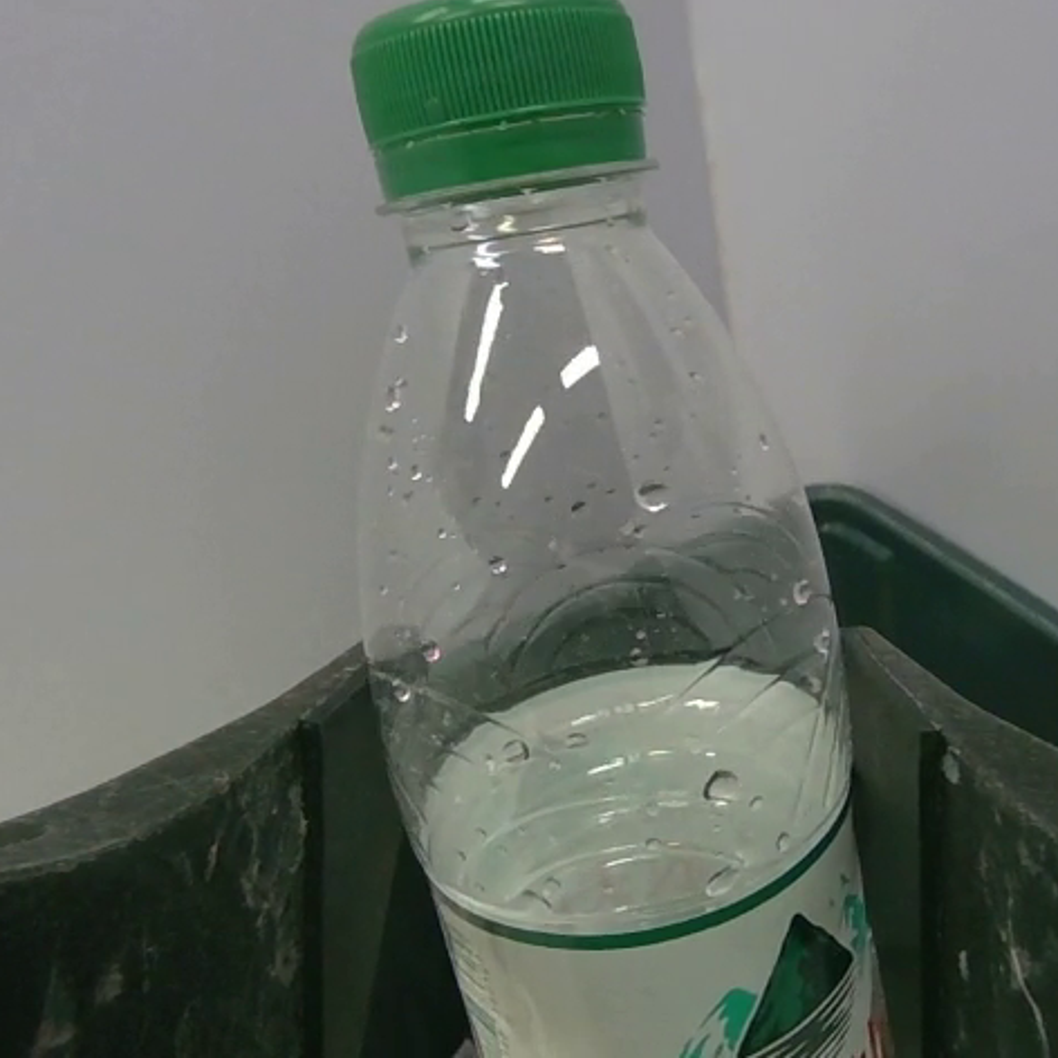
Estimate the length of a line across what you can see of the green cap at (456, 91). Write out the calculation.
True size ~ 3.1 cm
Edge pixels: (358, 107), (637, 62)
Apparent size = sqrt((637 - 358)**2 + (107 - 62)**2) = 283 px
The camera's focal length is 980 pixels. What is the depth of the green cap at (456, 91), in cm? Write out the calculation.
Depth = focal length * true size / apparent size = 980 * 3.1 / 283 = 10.7 cm
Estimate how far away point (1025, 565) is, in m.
0.353
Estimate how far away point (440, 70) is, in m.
0.099
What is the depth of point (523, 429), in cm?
10.4
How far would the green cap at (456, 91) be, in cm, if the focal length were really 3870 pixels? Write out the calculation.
Depth = focal length * true size / apparent size = 3870 * 3.1 / 283 = 42.4 cm
